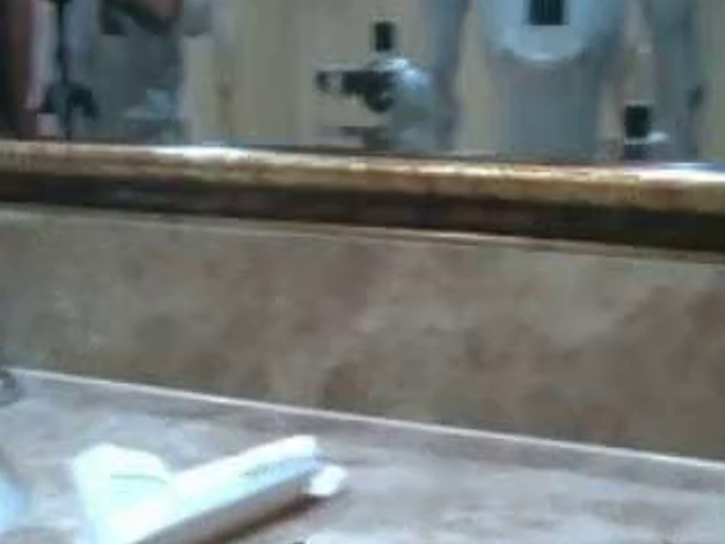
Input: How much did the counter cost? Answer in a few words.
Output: Can't tell from the photo.
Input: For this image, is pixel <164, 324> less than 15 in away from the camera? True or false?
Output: False
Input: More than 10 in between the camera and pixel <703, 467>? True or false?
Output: True
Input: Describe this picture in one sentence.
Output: A blurry view of a mottled stone-like counter and backsplash with a white object lying on it, below a shiny brownish-gold ledge or frame with blurred shapes above.
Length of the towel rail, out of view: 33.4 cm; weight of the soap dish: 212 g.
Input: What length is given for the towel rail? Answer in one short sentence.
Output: The towel rail is given as 33.4 cm long.
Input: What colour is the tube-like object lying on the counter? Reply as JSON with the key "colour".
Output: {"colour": "white"}
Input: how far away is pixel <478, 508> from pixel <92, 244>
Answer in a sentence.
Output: They're about 17.2 in apart.
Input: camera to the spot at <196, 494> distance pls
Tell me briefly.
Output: Depth: 18.5 in.
